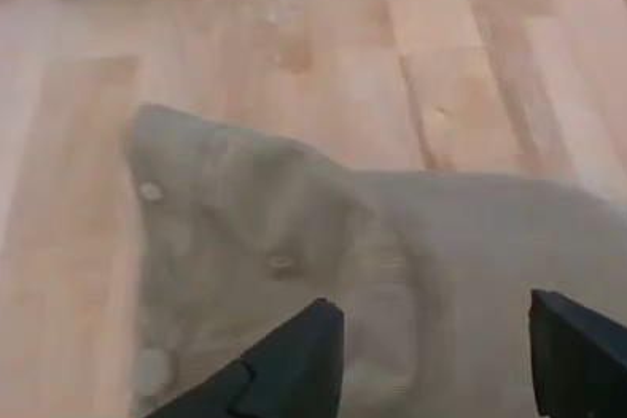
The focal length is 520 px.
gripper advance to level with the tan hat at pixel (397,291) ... 58 mm
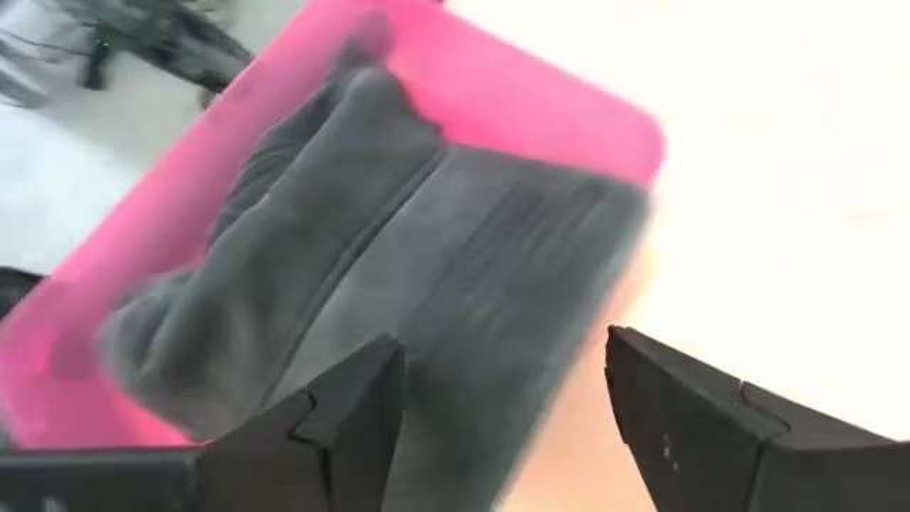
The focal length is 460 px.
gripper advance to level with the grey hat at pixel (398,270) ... 53 mm
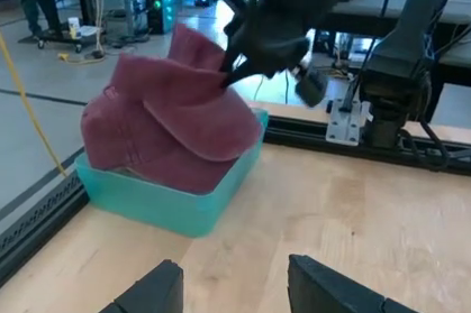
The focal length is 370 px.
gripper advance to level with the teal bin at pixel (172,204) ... 289 mm
